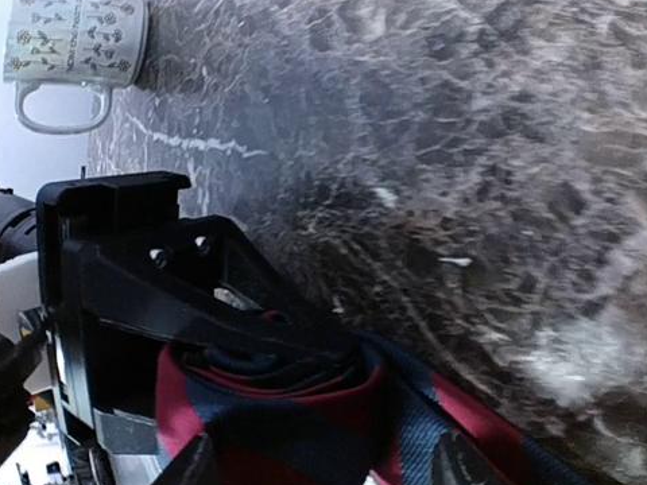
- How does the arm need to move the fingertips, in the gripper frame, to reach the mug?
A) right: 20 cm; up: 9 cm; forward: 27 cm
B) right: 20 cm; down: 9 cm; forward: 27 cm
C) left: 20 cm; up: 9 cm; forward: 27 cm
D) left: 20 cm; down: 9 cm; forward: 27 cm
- C
